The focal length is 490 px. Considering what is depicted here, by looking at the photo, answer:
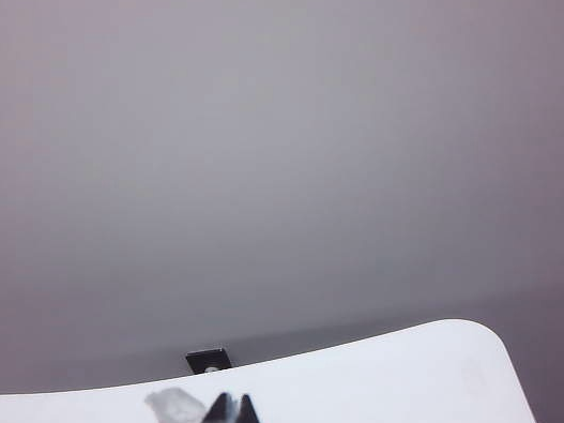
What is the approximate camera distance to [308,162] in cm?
77.2

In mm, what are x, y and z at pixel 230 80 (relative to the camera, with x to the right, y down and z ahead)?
(-76, -193, 719)

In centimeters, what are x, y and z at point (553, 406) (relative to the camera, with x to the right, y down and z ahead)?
(56.0, 40.1, 100.8)

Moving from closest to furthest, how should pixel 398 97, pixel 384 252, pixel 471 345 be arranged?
1. pixel 471 345
2. pixel 398 97
3. pixel 384 252

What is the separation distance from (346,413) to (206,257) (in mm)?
487

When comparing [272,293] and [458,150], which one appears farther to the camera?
[272,293]

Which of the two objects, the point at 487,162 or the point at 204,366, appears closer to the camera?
the point at 487,162

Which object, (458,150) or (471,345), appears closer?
(471,345)

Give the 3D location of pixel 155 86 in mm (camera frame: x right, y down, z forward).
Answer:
(-190, -189, 733)

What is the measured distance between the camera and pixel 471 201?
778mm

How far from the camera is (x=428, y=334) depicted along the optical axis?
1.676ft

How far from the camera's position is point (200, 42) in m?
0.694

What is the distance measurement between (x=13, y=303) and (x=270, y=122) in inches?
26.20

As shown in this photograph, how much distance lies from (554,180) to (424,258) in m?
0.233

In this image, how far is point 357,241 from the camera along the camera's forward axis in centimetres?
83.7

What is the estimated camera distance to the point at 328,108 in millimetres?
727

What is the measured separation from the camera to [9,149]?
31.87 inches

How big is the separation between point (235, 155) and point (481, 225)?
414 millimetres

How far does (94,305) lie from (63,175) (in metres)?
0.291

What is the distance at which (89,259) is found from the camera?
0.915 meters

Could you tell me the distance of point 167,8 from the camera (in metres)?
0.674

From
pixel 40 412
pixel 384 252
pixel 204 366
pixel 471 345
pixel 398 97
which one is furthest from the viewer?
pixel 204 366

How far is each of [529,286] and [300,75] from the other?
53.7 centimetres
